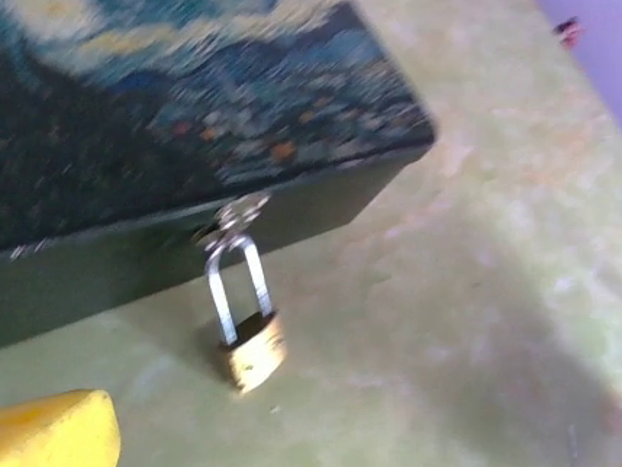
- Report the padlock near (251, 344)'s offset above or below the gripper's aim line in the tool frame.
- Down by 98 mm.
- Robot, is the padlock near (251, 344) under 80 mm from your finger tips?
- Nope.
